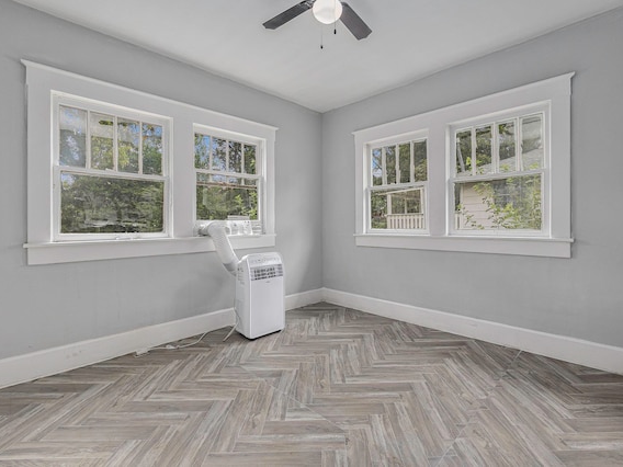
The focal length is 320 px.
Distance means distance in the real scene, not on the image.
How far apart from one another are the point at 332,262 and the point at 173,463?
129 inches

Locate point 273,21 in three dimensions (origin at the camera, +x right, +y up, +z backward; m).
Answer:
(-0.26, 1.52, -2.32)

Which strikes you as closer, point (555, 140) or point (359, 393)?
point (359, 393)

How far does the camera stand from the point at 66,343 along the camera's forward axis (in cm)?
271

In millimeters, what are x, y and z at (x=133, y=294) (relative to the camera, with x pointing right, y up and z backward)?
(-1644, -565, -3069)

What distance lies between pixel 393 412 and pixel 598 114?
2790 mm

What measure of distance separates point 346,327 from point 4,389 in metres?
2.86

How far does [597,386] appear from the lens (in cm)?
221

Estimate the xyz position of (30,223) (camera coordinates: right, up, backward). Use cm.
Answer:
(-213, 8, -256)

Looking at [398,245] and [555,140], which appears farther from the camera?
[398,245]

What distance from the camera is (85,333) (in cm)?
280

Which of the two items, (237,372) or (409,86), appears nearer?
(237,372)

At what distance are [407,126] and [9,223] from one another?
3.76 metres

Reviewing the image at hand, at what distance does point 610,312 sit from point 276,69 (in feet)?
12.5

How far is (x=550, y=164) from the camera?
2758 mm

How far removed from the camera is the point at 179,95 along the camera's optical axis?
11.0 feet

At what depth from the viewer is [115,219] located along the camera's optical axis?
306 centimetres

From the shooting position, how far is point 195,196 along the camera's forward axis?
3521mm

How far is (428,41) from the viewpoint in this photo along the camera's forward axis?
289 cm

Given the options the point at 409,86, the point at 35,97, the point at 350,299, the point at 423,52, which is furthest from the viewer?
the point at 350,299

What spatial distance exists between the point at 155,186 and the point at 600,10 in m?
4.13

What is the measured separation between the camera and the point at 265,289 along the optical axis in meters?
3.38

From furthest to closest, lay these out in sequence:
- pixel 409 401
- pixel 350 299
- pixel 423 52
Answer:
pixel 350 299
pixel 423 52
pixel 409 401
